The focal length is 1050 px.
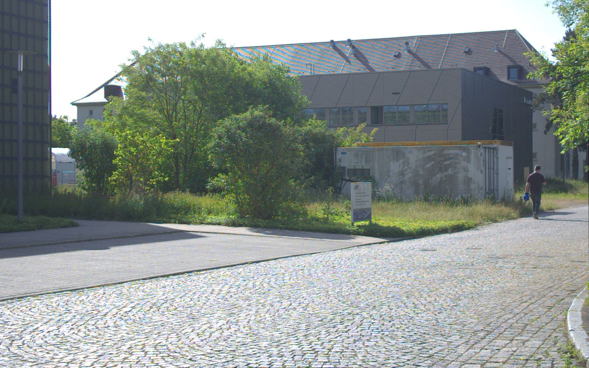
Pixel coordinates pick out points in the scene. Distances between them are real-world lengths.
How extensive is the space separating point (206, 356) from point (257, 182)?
63.5ft

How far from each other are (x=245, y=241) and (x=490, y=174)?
19.1m

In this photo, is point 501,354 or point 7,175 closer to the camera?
point 501,354

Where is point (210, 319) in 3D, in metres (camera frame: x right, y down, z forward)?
(-0.82, 1.40, 10.62)

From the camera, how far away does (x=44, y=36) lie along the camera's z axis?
3583 cm

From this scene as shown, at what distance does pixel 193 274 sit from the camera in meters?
15.7

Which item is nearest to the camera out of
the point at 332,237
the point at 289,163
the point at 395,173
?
the point at 332,237

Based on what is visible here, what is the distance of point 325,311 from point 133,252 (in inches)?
346

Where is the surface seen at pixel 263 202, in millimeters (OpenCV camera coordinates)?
(-770, 582, 28227)

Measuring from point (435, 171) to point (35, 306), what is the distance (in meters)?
29.9

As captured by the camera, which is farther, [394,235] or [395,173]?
[395,173]

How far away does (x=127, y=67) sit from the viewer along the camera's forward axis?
44973 millimetres

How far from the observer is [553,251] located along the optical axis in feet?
68.0

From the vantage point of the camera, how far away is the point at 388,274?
51.3 ft

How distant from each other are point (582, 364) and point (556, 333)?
1.81m

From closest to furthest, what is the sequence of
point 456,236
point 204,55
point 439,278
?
point 439,278
point 456,236
point 204,55

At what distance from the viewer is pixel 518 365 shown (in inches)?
324

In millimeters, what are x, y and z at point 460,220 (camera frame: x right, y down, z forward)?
(4913, 1174, 30808)

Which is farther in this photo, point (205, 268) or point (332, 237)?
point (332, 237)

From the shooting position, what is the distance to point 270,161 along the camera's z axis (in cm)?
2823

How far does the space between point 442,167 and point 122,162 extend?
562 inches

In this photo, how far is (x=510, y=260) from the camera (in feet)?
60.7

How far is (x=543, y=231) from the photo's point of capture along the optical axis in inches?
1112
